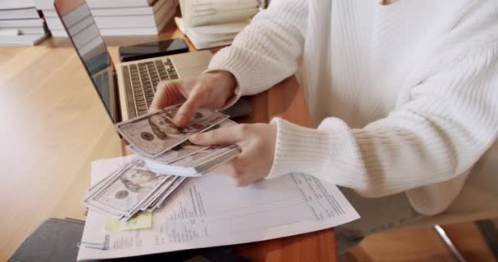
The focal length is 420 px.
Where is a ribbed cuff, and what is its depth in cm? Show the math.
Pixel: (319, 153)
Edges: (276, 141), (364, 165)
Apparent size = sqrt((364 - 276)**2 + (165 - 141)**2) = 91 px
Physical size ~ 11.2 cm
Distance = focal length * physical size / apparent size = 420 * 11.2 / 91 = 51.7 cm
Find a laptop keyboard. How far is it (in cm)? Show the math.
Pixel: (145, 83)
Edges: (128, 114), (167, 58)
Apparent size = sqrt((167 - 128)**2 + (114 - 58)**2) = 68 px
Physical size ~ 12.5 cm
Distance = focal length * physical size / apparent size = 420 * 12.5 / 68 = 77.2 cm
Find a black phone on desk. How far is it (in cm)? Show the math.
Pixel: (152, 49)
Edges: (119, 54), (187, 46)
Apparent size = sqrt((187 - 119)**2 + (54 - 46)**2) = 68 px
Physical size ~ 15.2 cm
Distance = focal length * physical size / apparent size = 420 * 15.2 / 68 = 93.9 cm
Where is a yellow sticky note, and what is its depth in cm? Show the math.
Pixel: (130, 223)
Edges: (106, 227), (151, 219)
Apparent size = sqrt((151 - 106)**2 + (227 - 219)**2) = 46 px
Physical size ~ 5.4 cm
Distance = focal length * physical size / apparent size = 420 * 5.4 / 46 = 49.3 cm
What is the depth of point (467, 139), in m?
0.536
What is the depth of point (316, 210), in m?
0.490
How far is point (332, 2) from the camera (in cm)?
69.4
